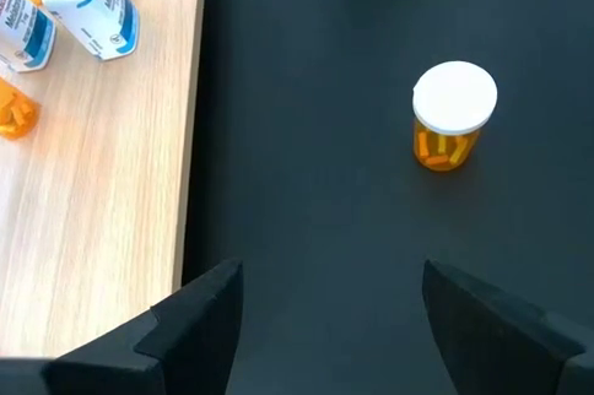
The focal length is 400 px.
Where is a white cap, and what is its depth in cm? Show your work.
Pixel: (454, 93)
Opposite edges: (414, 98), (496, 98)
Span in the image = 496 - 414 = 82 px
Actual span ≈ 4.4 cm
Distance = focal length · actual span / span in the image = 400 · 4.4 / 82 = 21.5 cm
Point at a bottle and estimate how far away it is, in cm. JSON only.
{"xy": [97, 12], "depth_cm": 27.7}
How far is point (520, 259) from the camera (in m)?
0.252
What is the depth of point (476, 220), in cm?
26.5
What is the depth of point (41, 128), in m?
0.312
